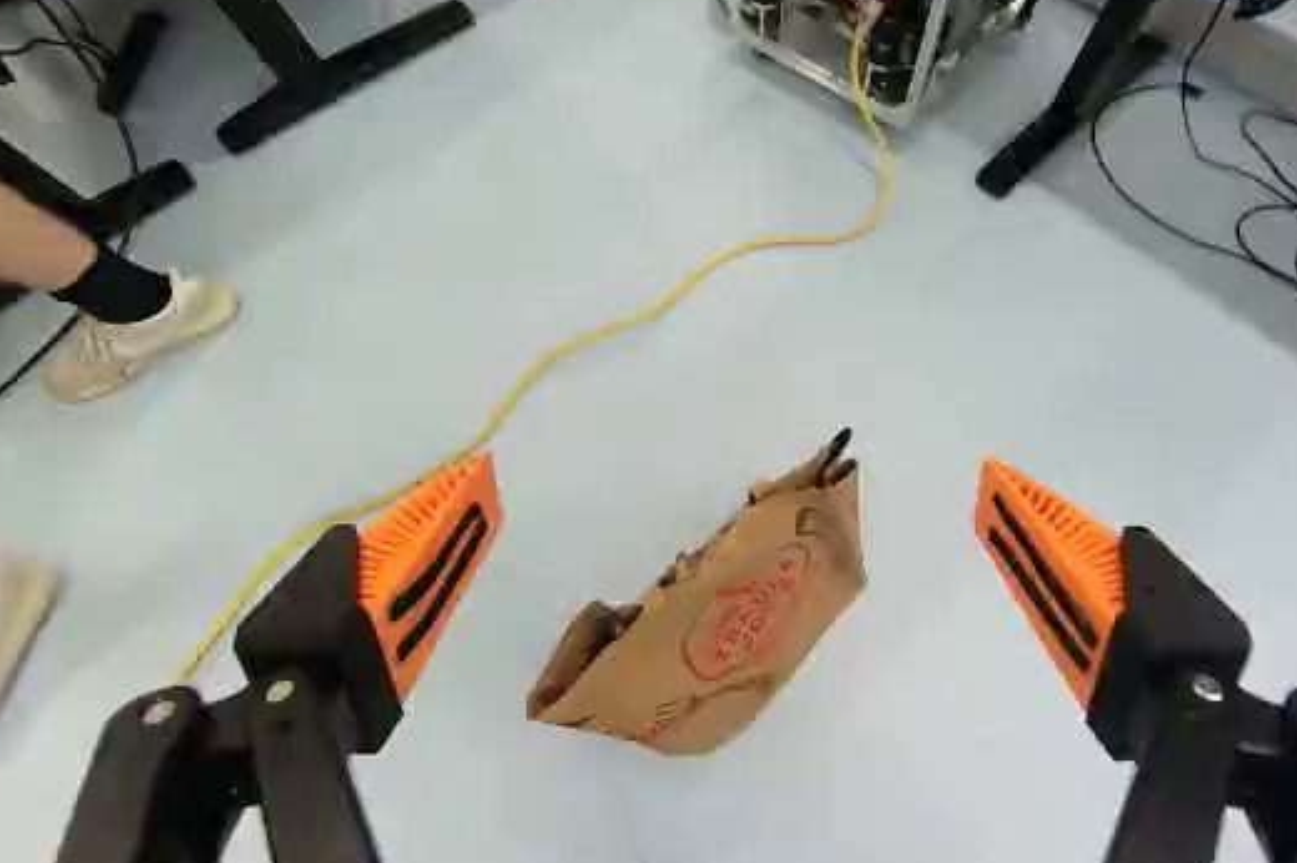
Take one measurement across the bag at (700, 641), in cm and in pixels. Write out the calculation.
True size ≈ 33.5 cm
Opposite edges: (581, 729), (861, 524)
Apparent size = √((861 − 581)² + (729 − 524)²) = 347 px
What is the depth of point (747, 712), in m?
0.721
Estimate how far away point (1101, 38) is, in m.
0.982
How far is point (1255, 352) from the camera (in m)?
0.951
